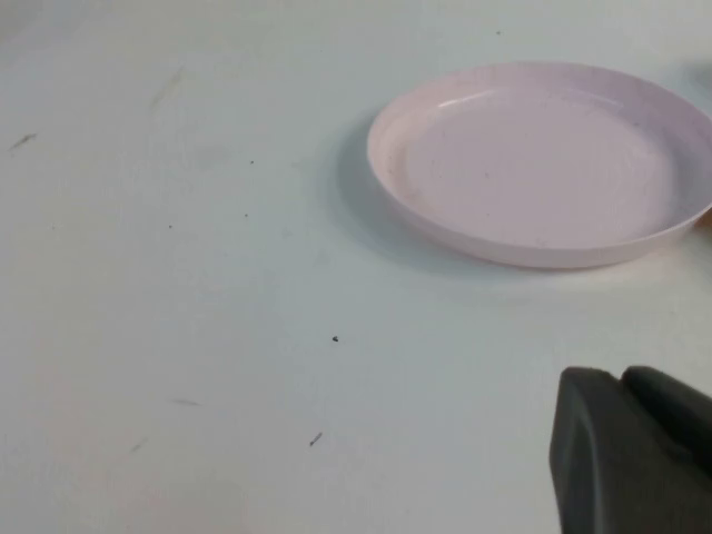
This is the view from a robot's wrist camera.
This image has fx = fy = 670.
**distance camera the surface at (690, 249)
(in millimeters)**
313 millimeters

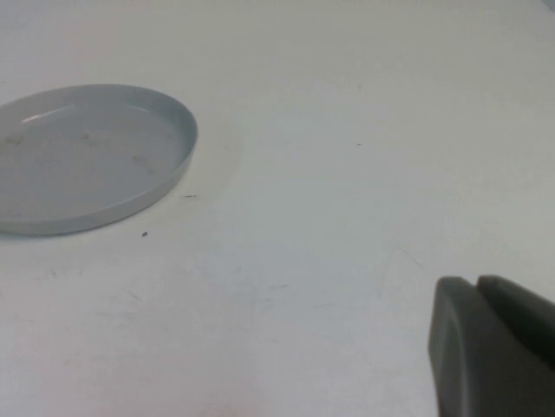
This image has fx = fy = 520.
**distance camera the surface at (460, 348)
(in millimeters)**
85 millimeters

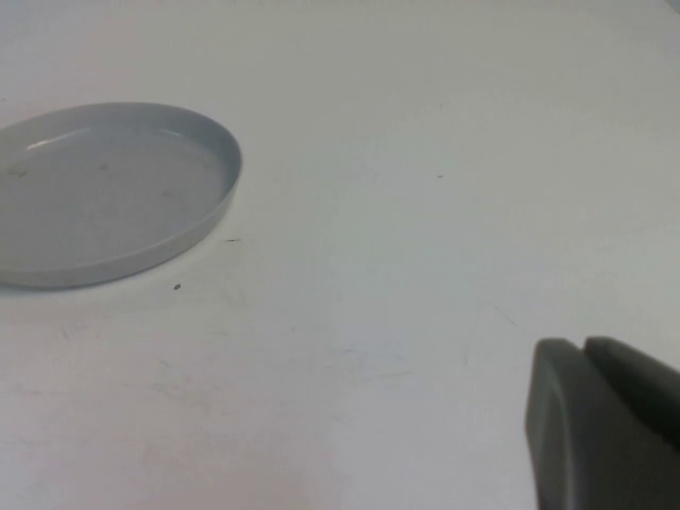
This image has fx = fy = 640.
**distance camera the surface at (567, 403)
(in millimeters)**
91 millimeters

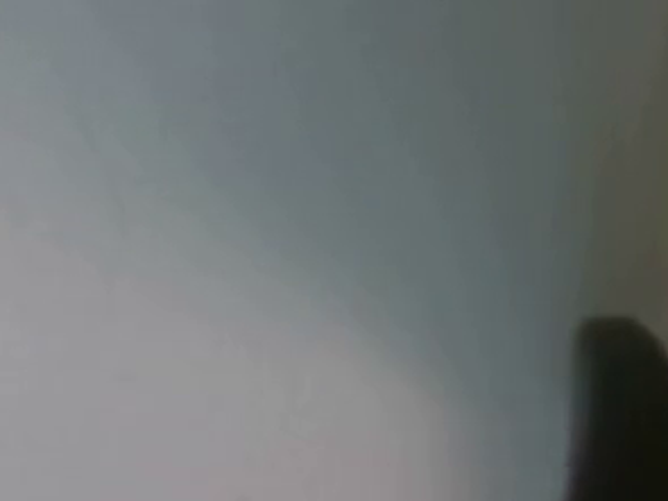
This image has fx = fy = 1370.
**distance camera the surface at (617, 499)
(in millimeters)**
88 millimeters

